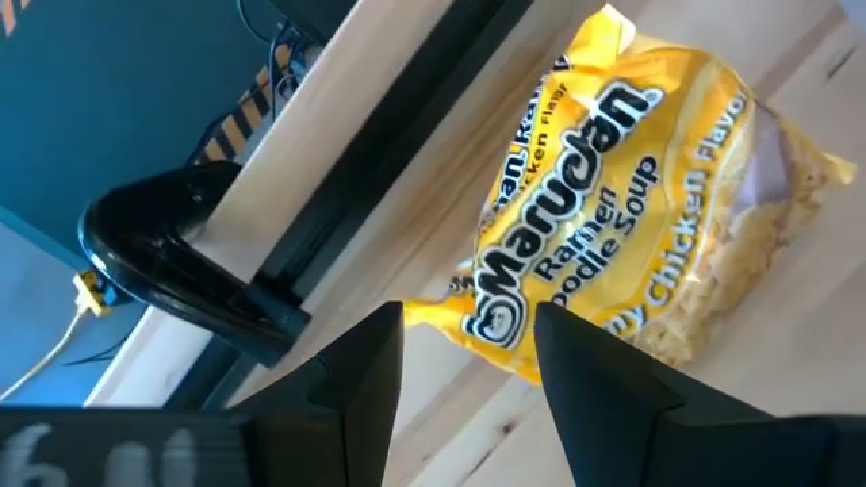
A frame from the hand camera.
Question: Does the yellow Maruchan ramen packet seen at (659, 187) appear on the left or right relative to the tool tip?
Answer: right

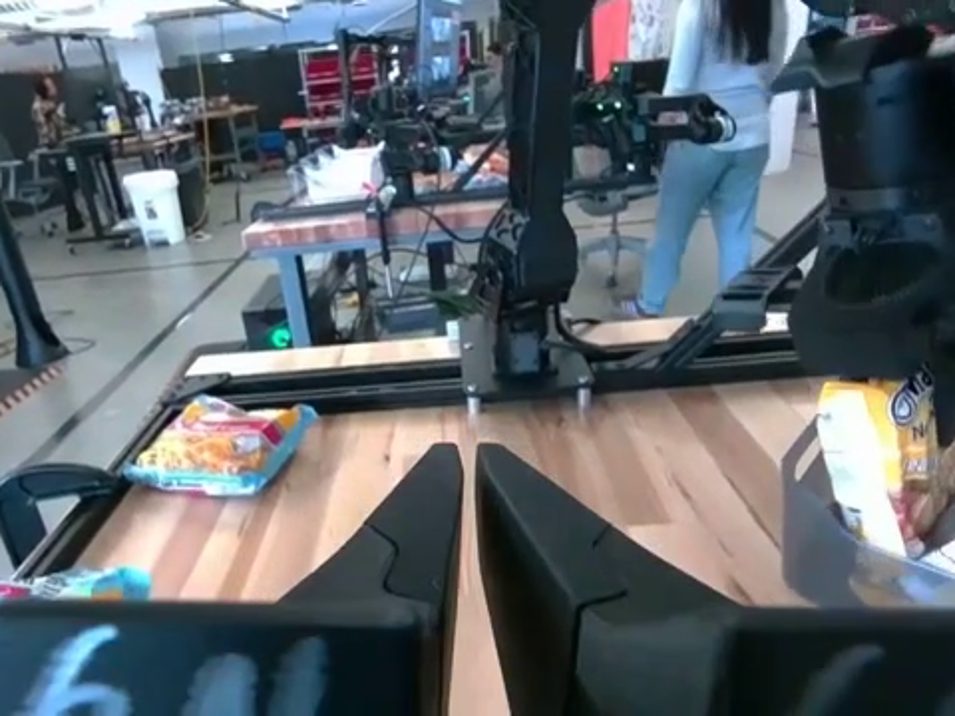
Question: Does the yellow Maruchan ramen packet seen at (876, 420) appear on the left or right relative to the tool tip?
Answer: right

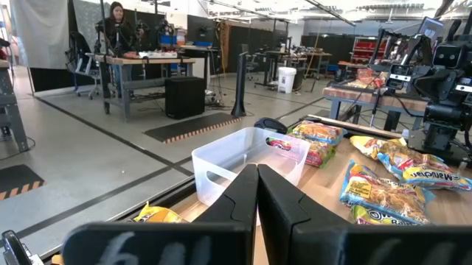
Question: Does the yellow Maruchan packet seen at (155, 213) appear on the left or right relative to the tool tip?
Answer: left

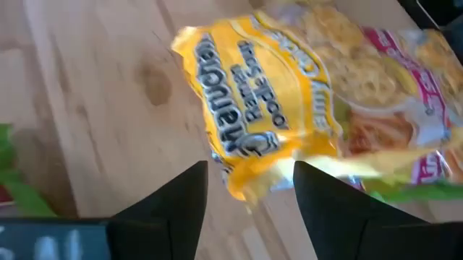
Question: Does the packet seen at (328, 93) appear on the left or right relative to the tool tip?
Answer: right

